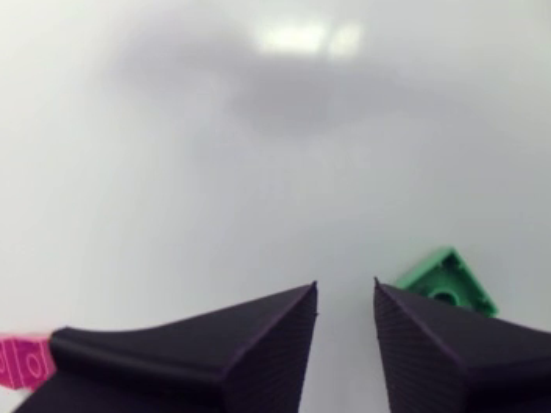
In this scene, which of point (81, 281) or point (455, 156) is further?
point (81, 281)

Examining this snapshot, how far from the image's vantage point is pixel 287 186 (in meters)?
0.150

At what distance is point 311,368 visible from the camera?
0.455ft

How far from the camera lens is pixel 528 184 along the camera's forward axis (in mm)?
128

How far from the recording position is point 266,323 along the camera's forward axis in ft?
0.216

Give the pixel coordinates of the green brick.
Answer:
(448, 278)

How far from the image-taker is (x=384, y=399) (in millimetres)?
130

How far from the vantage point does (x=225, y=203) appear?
6.10 inches

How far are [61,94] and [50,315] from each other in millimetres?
132

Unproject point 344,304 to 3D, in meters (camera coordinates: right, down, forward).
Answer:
(0.027, 0.040, 0.139)

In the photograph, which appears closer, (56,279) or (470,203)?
(470,203)

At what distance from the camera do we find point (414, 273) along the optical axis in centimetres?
12.9

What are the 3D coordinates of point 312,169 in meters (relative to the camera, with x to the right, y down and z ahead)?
(0.016, -0.016, 0.149)

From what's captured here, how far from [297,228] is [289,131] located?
0.042m

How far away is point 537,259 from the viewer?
0.403 feet

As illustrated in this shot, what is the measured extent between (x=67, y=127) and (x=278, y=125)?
131 millimetres

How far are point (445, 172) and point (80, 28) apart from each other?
0.797ft
